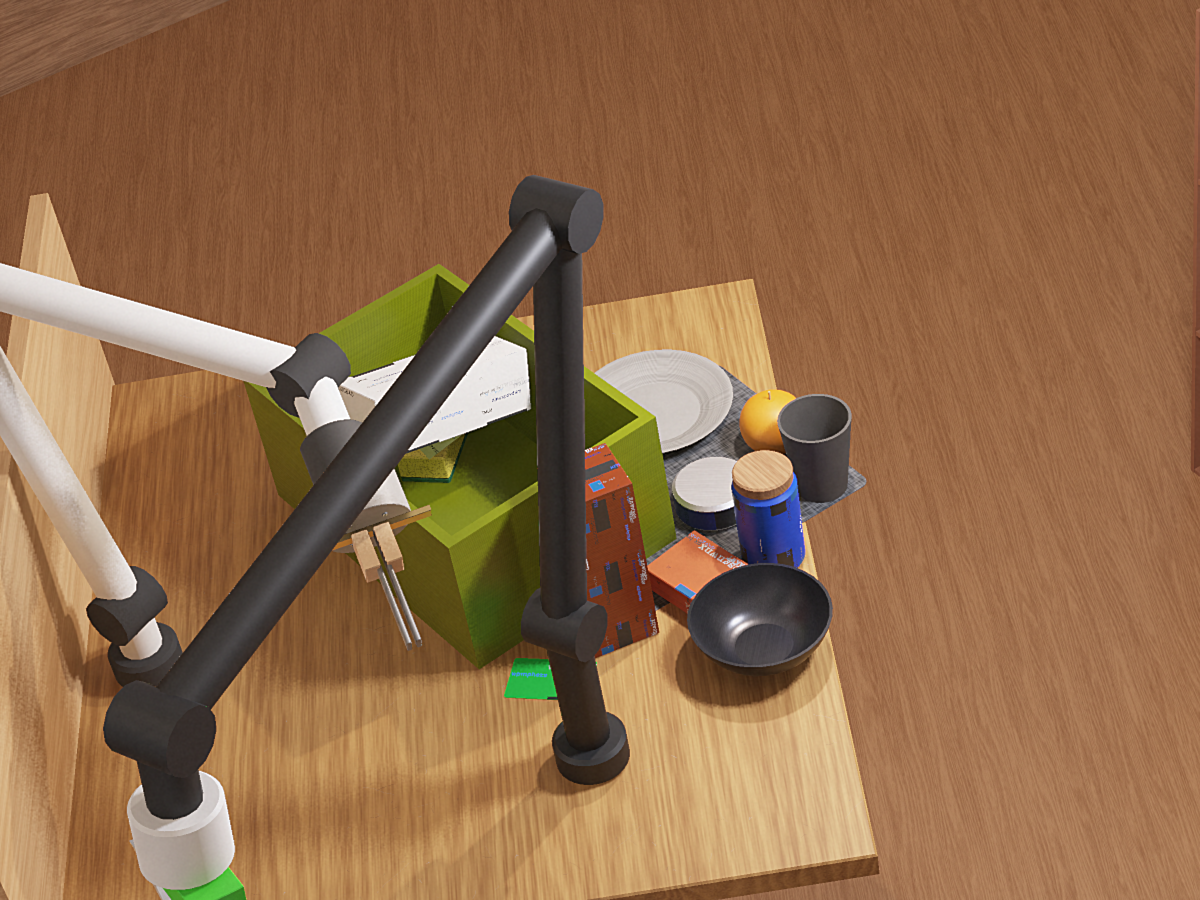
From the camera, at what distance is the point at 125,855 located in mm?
2454

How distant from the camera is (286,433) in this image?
2683 millimetres

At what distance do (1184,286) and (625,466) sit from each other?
65.97 inches

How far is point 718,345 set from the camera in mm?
2904

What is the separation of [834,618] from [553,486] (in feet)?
4.459

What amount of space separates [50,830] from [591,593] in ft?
1.849

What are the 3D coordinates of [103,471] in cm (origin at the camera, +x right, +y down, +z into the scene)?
(-56.2, 2.4, 289.1)

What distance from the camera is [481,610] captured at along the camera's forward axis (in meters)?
2.532

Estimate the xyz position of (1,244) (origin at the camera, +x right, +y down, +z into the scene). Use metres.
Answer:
(-1.059, -0.364, 4.523)

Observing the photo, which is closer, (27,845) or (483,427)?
(27,845)

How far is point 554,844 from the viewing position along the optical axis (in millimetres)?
2387

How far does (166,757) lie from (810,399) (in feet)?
3.427

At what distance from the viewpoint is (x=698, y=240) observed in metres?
4.237

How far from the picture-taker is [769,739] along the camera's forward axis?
2446 millimetres

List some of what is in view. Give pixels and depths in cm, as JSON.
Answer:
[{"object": "box", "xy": [689, 569], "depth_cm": 259.4}, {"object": "cup", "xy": [817, 445], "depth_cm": 261.5}]

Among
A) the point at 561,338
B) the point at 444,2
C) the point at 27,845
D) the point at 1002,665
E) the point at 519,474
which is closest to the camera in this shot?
the point at 561,338

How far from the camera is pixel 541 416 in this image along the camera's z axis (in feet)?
7.279

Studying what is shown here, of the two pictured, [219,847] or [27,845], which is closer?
[219,847]
